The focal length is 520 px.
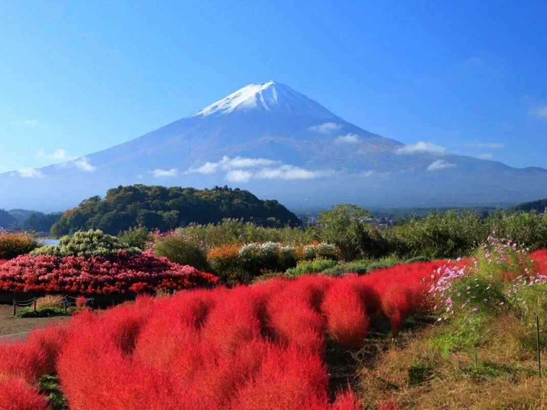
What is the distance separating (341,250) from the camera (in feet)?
59.4

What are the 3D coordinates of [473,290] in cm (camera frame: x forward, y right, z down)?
(592, 227, 97)

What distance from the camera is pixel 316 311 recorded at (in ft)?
21.8

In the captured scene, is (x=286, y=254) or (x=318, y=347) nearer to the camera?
(x=318, y=347)

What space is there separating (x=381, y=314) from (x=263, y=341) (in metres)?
3.11

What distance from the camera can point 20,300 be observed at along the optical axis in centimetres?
1066

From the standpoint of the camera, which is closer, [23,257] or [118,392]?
[118,392]

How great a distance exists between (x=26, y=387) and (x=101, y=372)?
657mm

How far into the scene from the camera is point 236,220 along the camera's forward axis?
22.8 m

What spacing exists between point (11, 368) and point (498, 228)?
54.1 ft

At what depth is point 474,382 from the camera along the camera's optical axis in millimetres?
4217

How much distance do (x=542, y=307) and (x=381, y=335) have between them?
5.99 feet

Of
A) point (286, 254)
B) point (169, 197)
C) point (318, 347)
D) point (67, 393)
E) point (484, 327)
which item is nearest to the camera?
point (67, 393)

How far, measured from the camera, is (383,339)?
6.16m

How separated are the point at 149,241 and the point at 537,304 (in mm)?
17156

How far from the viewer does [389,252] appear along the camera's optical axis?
18026 mm

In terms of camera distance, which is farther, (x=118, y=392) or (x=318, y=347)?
(x=318, y=347)

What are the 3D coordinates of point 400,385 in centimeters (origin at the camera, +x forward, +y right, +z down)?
(423, 103, 146)

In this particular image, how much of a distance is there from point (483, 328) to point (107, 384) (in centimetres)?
413

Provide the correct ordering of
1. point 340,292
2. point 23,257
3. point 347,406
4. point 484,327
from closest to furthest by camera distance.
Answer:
point 347,406
point 484,327
point 340,292
point 23,257

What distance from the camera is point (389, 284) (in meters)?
7.80

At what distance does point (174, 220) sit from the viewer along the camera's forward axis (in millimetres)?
33959

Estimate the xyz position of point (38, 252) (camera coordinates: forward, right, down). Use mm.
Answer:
(13126, -5944, 1199)
